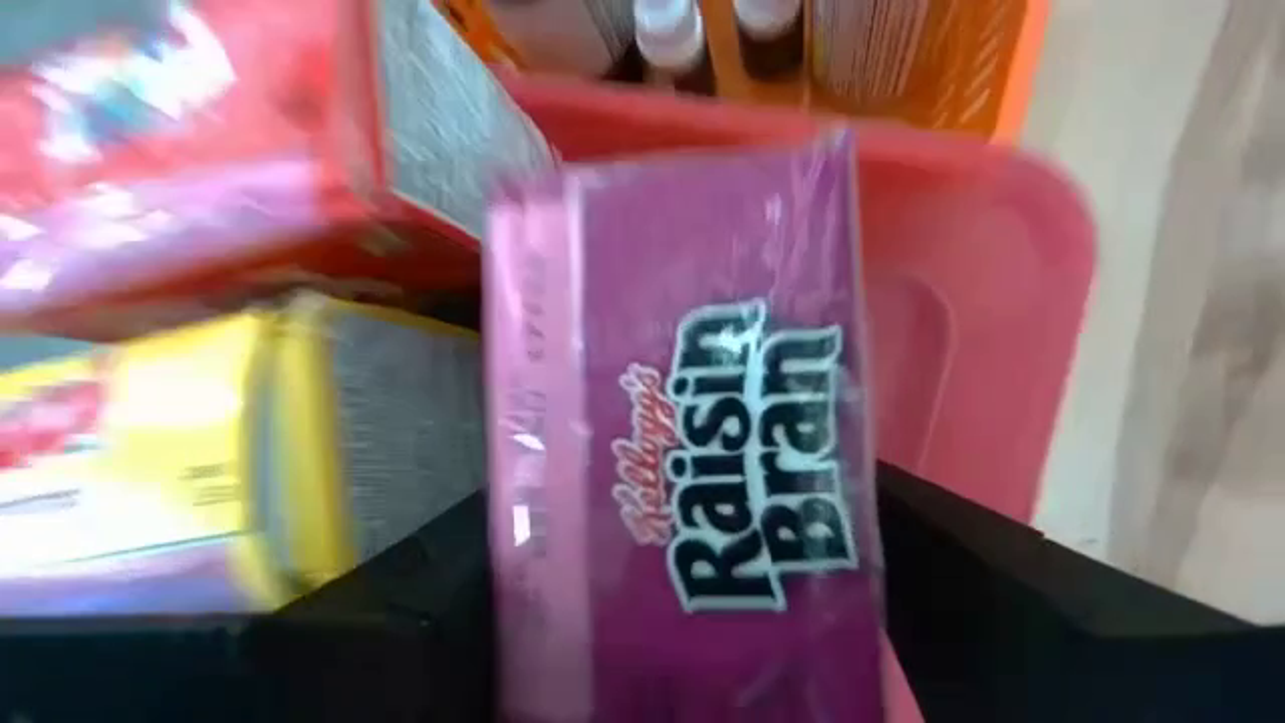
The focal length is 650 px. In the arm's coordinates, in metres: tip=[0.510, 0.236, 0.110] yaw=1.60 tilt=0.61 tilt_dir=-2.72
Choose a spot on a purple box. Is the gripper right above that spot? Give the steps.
Purple box: at (691, 402)
Going straight down, the gripper lands at: (708, 480)
Offset right in the picture ≈ 0.007 m (as if seen from straight overhead; perspective puts the point's pixel left of the landing spot)
Offset up in the picture ≈ 0.006 m
Picture right, in the arm's axes = (cos(yaw), sin(yaw)) = (cos(1.60), sin(1.60)) = (-0.029, 1.000)
Picture up, in the arm's axes = (-sin(yaw), cos(yaw)) = (-1.000, -0.029)
Move = offset right × picture right + offset up × picture up = 0.007 × (-0.029, 1.000) + 0.006 × (-1.000, -0.029) = (-0.006, 0.007) m
Goal = tip + move = (0.510, 0.236) + (-0.006, 0.007) = (0.504, 0.243) m
Distance to move = √((-0.006)² + 0.007²) = 0.009 m
Lined up (within 0.02 m)? 0.009 < 0.02, so yes
